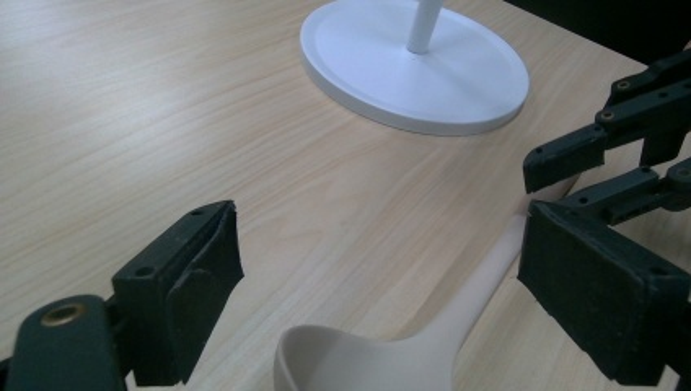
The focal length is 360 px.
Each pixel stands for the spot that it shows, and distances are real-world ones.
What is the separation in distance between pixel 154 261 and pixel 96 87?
0.795 feet

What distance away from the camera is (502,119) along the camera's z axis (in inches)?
11.08

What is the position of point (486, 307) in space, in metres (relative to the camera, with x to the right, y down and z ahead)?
(0.074, 0.058, 0.185)

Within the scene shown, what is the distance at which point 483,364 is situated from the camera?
0.166 m

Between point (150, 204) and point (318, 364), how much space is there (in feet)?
0.412

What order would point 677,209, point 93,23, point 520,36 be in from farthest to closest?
point 520,36 > point 93,23 > point 677,209

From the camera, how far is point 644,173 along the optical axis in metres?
0.150

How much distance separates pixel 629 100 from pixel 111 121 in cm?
30.1

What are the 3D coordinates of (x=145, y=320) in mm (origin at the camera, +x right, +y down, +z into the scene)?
(-37, 23, 65)

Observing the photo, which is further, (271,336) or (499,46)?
(499,46)

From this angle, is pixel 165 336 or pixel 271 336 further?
pixel 271 336

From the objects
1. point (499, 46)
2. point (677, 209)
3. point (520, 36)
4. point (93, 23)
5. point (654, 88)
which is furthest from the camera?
point (520, 36)

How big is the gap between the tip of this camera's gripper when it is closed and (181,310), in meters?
0.063

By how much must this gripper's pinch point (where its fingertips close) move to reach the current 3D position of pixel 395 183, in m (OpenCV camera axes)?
(0.023, -0.016, 0.117)

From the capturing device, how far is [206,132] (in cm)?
23.5

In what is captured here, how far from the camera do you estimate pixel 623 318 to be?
0.198 feet

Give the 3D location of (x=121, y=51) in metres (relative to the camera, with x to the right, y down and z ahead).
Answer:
(-0.176, -0.114, 0.275)

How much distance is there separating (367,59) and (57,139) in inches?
8.95

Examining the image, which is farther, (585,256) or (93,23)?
(93,23)

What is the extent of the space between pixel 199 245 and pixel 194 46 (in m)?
0.272

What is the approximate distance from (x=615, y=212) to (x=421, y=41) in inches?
8.53

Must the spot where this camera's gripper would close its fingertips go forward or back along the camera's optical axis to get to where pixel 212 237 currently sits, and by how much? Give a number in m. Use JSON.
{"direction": "back", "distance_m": 0.030}

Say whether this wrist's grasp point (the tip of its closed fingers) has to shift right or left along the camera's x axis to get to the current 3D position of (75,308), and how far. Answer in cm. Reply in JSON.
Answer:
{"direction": "left", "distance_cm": 5.8}

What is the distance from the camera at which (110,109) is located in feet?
0.769

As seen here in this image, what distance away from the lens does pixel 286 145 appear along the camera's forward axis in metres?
0.237

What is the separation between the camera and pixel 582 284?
0.069 meters

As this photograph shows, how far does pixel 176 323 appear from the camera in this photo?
2.65 inches
